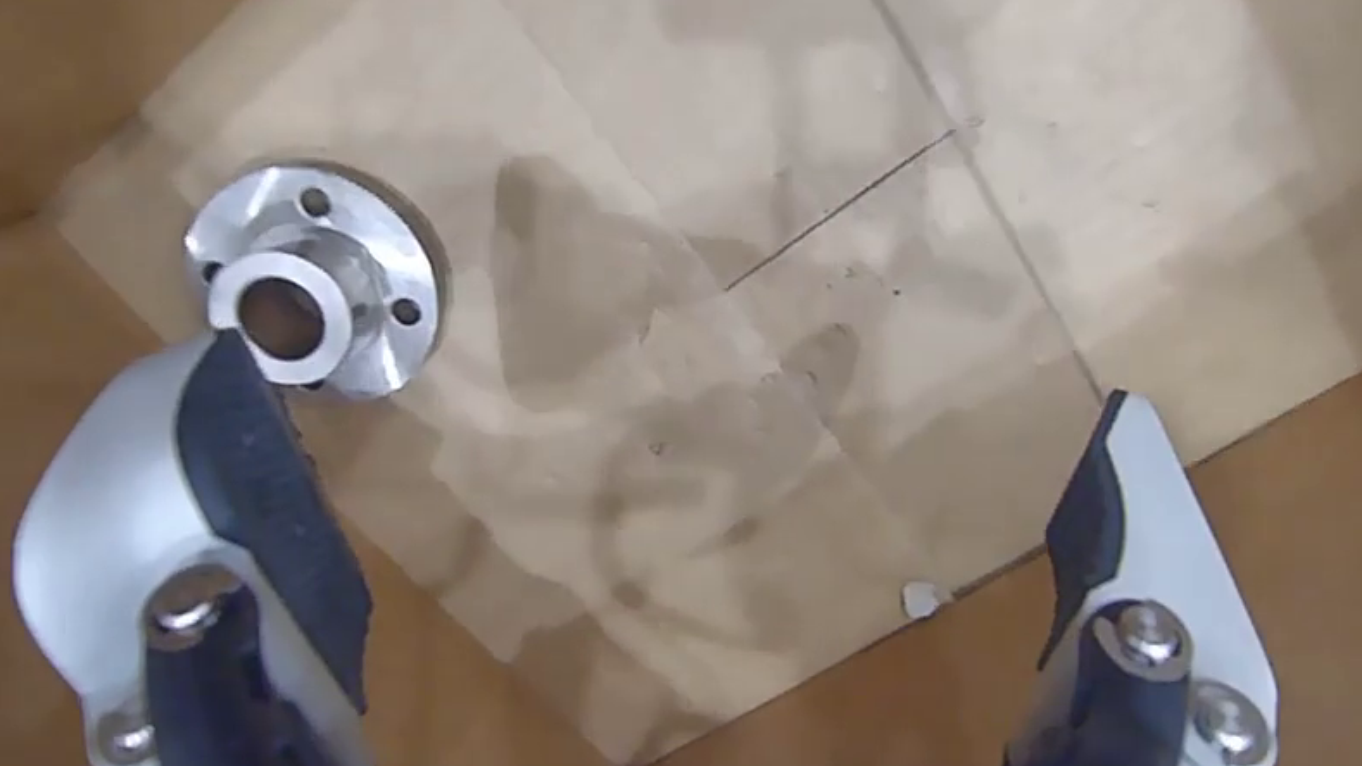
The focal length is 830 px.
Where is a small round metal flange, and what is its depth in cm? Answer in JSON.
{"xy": [327, 271], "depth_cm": 17.6}
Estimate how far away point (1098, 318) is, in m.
0.198
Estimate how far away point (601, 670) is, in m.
0.241
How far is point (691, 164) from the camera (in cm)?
18.5
